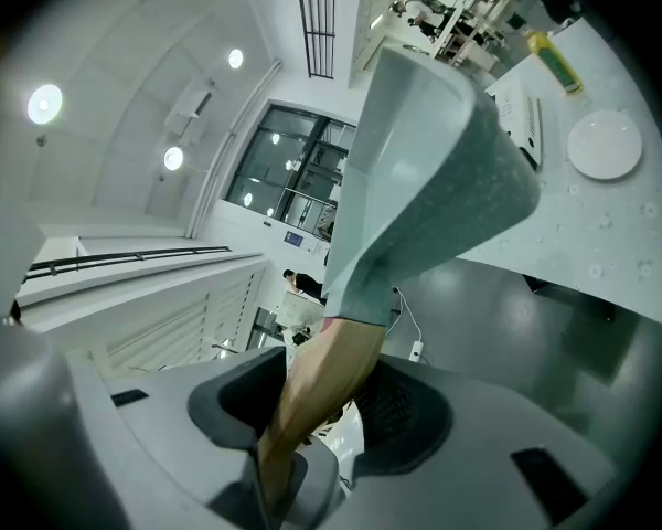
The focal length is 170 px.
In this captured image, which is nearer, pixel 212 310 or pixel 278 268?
pixel 212 310

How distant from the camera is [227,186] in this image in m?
3.98

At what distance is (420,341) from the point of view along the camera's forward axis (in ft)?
4.58

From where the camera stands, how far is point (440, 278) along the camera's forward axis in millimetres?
1614

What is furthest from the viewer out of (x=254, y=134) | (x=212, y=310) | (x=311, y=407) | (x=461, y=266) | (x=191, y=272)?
(x=254, y=134)

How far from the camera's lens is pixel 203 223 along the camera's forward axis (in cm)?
393.7

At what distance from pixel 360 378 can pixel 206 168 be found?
5330 millimetres

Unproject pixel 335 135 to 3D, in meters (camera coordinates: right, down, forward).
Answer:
(0.175, -3.606, 4.000)

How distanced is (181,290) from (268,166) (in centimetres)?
403.0

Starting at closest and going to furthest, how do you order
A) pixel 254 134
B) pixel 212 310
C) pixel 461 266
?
pixel 461 266, pixel 212 310, pixel 254 134

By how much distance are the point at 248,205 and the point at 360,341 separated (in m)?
5.00

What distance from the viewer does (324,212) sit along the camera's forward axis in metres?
4.30

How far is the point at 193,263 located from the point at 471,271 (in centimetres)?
320.1

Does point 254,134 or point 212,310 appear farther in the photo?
point 254,134

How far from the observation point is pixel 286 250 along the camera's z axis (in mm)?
4231

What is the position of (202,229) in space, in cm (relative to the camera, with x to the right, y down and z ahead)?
(-363.3, -104.8, 395.9)

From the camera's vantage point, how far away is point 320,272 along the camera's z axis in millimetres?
4350

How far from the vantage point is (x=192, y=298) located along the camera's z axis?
6.787 feet

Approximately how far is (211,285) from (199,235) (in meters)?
2.98

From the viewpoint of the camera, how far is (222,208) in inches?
154.82

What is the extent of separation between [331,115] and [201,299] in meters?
5.25

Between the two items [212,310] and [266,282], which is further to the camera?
[266,282]

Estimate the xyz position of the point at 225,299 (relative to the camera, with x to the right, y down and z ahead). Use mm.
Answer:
(-2219, 730, 3107)
